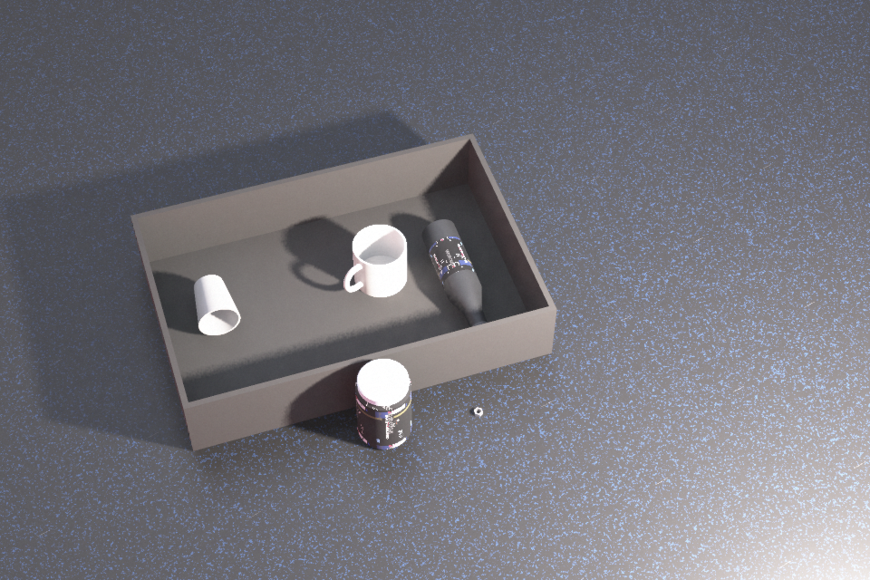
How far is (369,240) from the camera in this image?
2.52 metres

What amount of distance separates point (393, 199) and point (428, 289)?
205 mm

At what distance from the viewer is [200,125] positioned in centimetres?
275.3

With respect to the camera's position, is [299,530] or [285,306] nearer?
[299,530]

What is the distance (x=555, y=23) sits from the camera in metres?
2.93

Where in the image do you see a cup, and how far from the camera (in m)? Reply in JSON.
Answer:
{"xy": [215, 306], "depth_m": 2.410}

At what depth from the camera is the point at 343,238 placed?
8.488 feet

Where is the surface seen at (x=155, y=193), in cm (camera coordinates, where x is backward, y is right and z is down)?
(-265.1, -49.7, -17.2)

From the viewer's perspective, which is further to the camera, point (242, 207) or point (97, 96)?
point (97, 96)

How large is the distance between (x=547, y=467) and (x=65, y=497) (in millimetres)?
741

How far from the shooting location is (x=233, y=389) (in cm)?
239.5

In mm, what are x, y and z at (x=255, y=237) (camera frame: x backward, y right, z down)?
(-2587, -312, -90)

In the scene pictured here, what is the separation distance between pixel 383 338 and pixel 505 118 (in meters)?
0.55

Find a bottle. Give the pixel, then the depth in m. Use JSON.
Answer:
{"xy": [454, 269], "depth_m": 2.472}

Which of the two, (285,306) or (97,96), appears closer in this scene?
(285,306)

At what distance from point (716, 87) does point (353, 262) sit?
821 mm

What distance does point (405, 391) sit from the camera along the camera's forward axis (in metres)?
2.24

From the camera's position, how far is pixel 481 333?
91.89 inches

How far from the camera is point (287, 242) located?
2.58m
